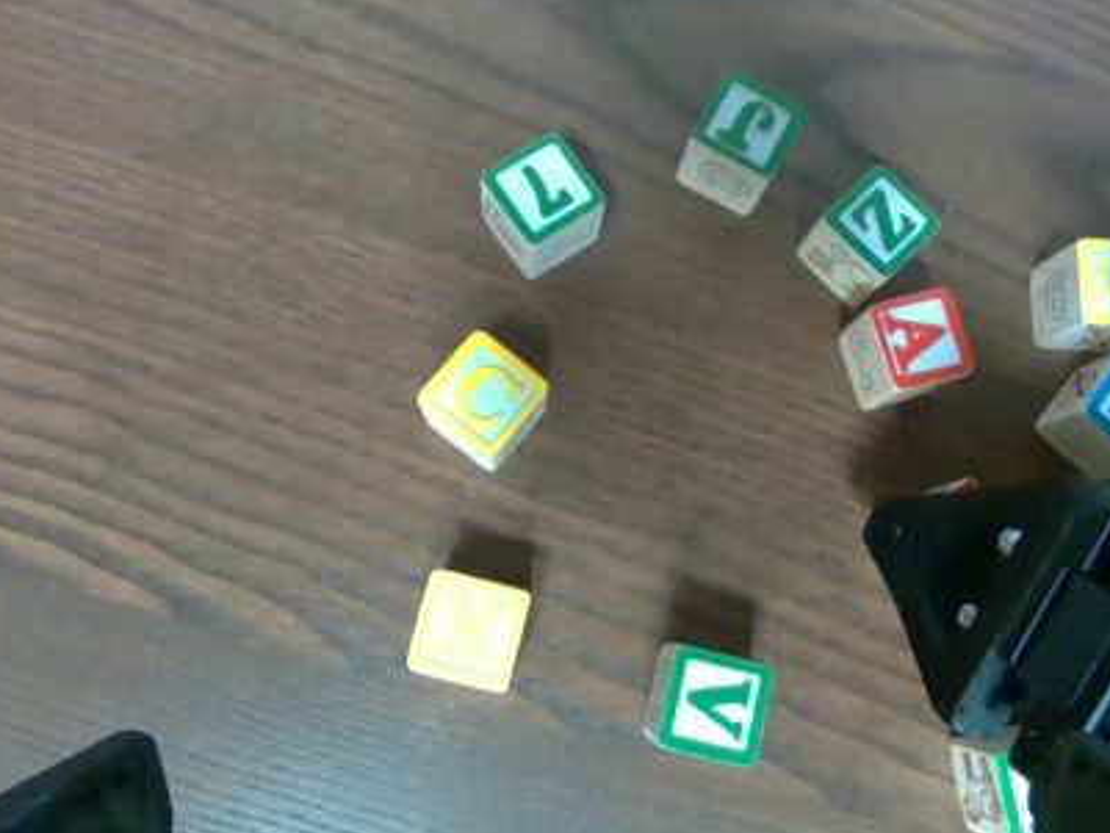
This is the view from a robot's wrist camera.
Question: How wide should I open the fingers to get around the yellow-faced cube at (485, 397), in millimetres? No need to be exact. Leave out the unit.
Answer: 33

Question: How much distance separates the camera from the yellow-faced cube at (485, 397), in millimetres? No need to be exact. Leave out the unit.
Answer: 274

